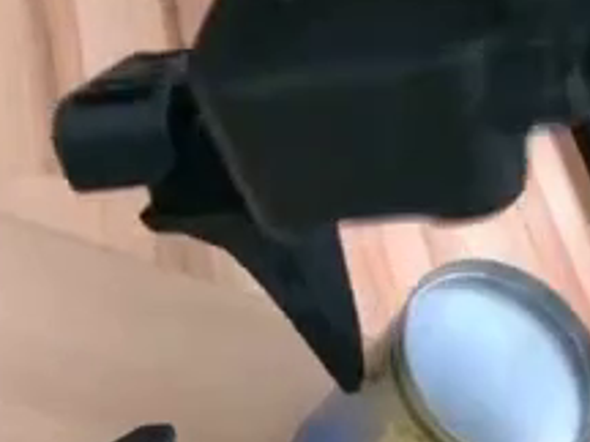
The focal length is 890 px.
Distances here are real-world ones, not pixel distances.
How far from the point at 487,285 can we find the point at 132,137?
0.361 feet

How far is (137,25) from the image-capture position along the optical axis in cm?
47.9

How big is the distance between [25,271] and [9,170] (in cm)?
8.8

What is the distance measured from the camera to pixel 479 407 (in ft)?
0.764

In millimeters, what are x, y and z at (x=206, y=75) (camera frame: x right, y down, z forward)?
(-13, -22, 138)

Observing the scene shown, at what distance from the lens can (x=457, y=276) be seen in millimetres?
253

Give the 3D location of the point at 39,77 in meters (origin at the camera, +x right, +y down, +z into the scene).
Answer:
(-0.118, -0.066, 0.438)

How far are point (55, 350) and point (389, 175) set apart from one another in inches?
8.13

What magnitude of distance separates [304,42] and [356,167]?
2.0cm

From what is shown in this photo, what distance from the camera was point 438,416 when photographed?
22.8cm

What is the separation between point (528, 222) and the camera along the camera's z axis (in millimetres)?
491

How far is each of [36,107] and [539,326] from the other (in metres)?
0.270

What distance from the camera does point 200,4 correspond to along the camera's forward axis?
0.505 metres

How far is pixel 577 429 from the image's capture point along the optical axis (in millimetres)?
238

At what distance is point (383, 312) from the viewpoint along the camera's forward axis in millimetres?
423

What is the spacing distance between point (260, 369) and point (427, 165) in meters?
0.212

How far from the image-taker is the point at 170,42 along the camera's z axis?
1.580ft

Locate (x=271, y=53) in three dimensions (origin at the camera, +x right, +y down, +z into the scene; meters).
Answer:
(-0.003, -0.025, 0.135)
